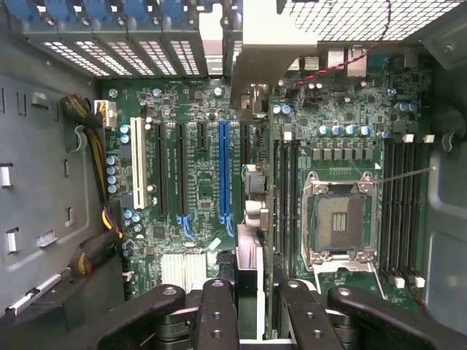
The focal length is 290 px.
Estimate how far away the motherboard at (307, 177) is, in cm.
28.7
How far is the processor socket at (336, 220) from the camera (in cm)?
29.8
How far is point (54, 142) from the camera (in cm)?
20.8
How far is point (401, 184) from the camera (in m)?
0.29
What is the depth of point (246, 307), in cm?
11.7
